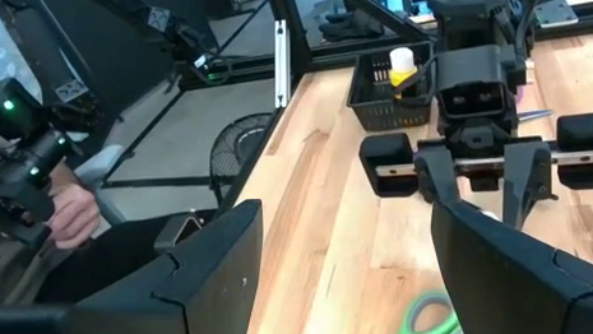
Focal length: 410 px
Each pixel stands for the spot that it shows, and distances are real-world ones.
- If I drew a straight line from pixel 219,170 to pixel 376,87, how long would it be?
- 0.91m
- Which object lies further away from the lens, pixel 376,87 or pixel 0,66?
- pixel 0,66
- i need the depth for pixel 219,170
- 1.45m
